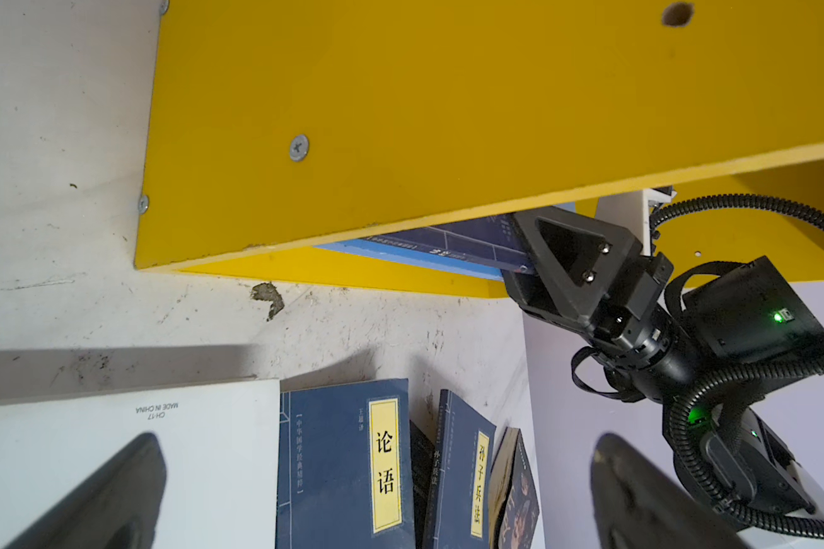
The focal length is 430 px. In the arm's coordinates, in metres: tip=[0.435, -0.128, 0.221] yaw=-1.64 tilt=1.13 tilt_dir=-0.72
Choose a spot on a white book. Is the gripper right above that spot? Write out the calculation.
White book: at (51, 435)
Spot straight below the gripper: (68, 420)
Offset right in the picture ≈ -0.006 m
Offset up in the picture ≈ -0.005 m
Picture right, in the arm's axes = (cos(yaw), sin(yaw)) = (cos(-1.64), sin(-1.64)) = (-0.069, -0.998)
Picture up, in the arm's axes = (-sin(yaw), cos(yaw)) = (0.998, -0.069)
Move = offset right × picture right + offset up × picture up = -0.006 × (-0.069, -0.998) + (-0.005) × (0.998, -0.069) = (-0.005, 0.006) m
Goal = tip + move = (0.435, -0.128) + (-0.005, 0.006) = (0.430, -0.122) m
Distance to move = √((-0.005)² + 0.006²) = 0.008 m
Lined up (within 0.02 m)? 0.008 < 0.02, so yes
